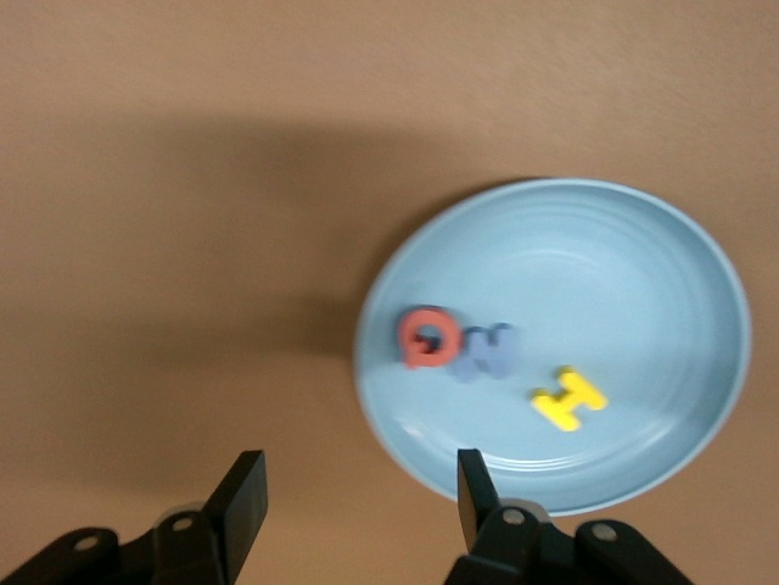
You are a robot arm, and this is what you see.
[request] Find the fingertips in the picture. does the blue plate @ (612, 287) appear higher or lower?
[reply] higher
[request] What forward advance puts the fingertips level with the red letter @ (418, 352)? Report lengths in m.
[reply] 0.10
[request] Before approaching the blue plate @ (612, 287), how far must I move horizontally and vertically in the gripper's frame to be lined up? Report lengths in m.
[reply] 0.13 right, 0.05 up
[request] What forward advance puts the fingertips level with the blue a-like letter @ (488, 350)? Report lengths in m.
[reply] 0.10
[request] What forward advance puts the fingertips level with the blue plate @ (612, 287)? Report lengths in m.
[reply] 0.09
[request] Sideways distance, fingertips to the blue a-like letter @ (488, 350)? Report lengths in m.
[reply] 0.06 right
